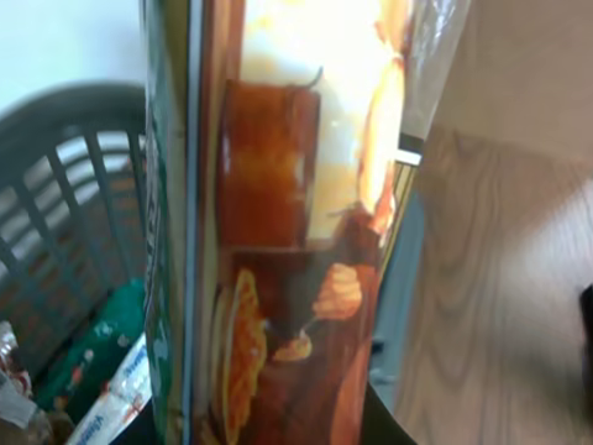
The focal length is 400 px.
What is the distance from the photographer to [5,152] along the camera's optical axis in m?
0.280

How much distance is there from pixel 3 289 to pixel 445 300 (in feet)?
1.703

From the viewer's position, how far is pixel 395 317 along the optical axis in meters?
0.211

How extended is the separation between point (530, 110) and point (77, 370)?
2.826ft

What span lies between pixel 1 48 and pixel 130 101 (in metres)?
0.209

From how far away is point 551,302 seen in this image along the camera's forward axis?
23.60 inches

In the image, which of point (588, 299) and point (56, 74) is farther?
point (588, 299)

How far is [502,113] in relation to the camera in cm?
81.1

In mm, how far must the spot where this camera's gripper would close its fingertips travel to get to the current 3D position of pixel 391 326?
125

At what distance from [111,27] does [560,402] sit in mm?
756

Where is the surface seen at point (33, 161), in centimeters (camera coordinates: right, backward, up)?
(-20.7, -30.0, 4.8)

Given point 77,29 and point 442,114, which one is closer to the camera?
point 77,29

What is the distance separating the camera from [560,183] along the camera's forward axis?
80.9 cm

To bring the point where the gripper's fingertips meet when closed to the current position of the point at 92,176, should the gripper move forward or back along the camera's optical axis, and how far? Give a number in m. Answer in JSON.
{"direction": "forward", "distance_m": 0.247}

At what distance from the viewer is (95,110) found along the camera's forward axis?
0.322 meters

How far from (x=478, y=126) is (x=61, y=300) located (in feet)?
2.647

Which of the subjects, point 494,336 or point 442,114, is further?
point 442,114

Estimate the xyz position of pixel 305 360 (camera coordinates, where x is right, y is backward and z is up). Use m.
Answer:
(0.001, -0.061, -0.021)

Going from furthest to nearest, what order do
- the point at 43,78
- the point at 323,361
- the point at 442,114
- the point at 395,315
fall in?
1. the point at 442,114
2. the point at 43,78
3. the point at 395,315
4. the point at 323,361

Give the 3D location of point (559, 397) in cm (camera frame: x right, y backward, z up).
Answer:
(31.3, -49.8, -21.0)

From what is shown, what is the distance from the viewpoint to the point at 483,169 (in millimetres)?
803

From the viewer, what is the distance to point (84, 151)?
329 millimetres

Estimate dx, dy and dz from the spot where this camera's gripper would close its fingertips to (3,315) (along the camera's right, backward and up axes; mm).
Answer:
(-227, -207, -41)

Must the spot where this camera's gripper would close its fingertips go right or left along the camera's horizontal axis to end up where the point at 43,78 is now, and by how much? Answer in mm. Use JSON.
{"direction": "left", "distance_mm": 300}

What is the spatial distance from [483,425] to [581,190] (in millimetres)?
556

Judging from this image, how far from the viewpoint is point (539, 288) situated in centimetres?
61.3

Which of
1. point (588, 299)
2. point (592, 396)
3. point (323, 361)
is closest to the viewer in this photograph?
point (323, 361)
